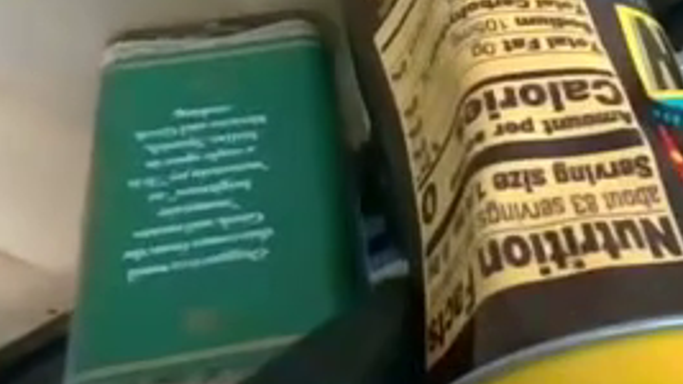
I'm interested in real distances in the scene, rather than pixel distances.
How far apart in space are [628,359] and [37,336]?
0.210 metres

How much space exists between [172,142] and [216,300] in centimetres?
3.3

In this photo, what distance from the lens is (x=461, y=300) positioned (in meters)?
0.090

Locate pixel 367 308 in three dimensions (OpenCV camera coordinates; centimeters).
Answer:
(0.3, 1.3, 9.7)

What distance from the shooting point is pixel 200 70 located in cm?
15.7

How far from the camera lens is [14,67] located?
0.176 meters

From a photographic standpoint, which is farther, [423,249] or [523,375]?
[423,249]

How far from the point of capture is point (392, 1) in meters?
0.122

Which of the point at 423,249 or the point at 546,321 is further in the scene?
the point at 423,249

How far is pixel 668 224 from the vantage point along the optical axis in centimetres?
8.4

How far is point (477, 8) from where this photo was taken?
0.348 feet

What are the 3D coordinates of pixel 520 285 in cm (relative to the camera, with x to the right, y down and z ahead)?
(1.8, 1.0, 8.4)

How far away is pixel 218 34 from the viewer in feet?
0.535

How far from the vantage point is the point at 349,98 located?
0.567ft

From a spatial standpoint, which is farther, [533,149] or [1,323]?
[1,323]

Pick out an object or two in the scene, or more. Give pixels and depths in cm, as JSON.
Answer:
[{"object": "yellow-capped jar", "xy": [538, 208], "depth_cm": 8.8}, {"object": "green-labelled jar", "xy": [198, 221], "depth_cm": 13.8}]

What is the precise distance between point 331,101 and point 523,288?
0.077 meters
